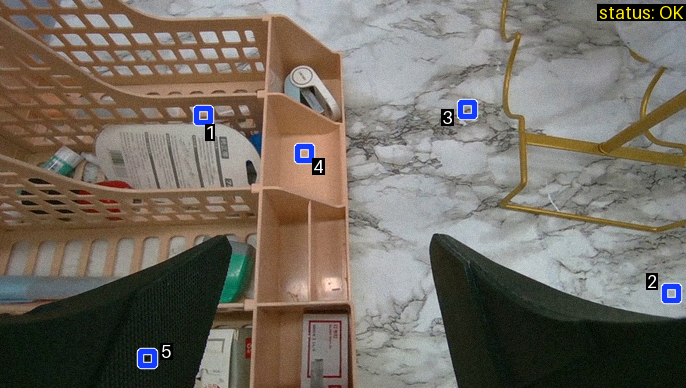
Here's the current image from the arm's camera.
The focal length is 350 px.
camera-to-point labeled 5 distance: 8.7 centimeters.
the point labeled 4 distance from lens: 32.6 centimeters.
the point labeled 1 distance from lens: 29.8 centimeters.
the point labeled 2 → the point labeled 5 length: 41.1 centimeters.
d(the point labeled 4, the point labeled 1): 9.3 centimeters.
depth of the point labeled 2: 31.1 centimeters.
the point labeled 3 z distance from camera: 37.6 centimeters.
